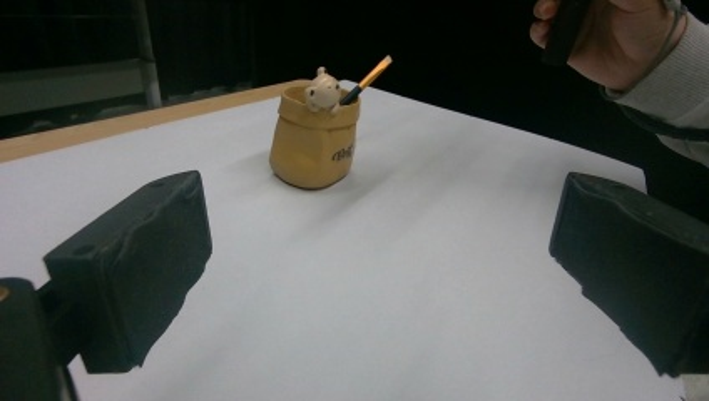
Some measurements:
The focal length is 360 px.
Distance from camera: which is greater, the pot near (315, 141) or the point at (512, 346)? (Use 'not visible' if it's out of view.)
Probably the pot near (315, 141).

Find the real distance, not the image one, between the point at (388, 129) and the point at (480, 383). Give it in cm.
Looks like 37.5 centimetres.

